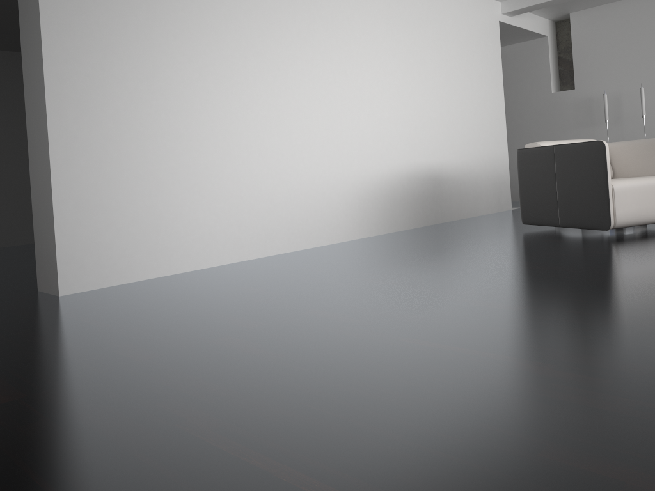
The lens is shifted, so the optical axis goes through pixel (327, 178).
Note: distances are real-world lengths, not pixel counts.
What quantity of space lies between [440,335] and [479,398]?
51cm

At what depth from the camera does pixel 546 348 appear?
1621mm

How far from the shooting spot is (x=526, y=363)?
4.96 feet

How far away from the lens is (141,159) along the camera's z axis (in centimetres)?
339

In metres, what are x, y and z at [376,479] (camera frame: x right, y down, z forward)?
(0.09, 0.53, 0.99)

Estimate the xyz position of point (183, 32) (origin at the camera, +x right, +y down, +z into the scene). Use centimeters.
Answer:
(-93, -94, 364)

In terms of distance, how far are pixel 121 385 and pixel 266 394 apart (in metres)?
0.44

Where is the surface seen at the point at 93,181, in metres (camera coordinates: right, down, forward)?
(-1.32, 0.02, 3.18)

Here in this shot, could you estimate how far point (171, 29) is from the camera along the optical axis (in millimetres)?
3578

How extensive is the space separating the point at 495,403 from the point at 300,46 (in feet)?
11.5

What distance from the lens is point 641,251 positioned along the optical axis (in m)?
3.15

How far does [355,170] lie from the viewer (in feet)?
15.6

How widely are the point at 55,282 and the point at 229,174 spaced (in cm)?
128

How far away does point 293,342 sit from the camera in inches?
73.2

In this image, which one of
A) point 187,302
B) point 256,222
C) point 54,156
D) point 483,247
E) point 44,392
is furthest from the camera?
point 256,222

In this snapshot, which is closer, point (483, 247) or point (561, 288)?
point (561, 288)

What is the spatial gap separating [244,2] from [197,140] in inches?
43.1

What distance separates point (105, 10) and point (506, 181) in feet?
16.1

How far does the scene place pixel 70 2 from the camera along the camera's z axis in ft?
10.3

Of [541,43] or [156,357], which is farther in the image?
[541,43]

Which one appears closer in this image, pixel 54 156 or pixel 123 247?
pixel 54 156

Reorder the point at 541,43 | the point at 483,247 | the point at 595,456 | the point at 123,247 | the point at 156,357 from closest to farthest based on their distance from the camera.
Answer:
the point at 595,456, the point at 156,357, the point at 123,247, the point at 483,247, the point at 541,43

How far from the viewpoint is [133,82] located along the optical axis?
3.37 m
